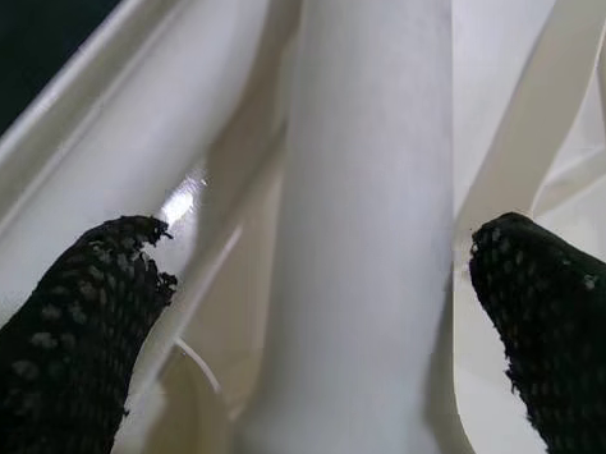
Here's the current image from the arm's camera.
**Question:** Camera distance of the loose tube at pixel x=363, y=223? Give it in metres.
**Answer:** 0.089 m

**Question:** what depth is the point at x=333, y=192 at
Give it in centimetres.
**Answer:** 9.1 cm

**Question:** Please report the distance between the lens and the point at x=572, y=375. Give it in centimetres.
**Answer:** 7.4 cm

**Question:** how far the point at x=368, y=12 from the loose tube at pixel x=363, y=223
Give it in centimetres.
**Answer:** 4.0 cm

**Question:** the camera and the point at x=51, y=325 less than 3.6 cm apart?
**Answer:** no

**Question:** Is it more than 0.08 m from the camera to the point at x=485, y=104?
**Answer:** yes

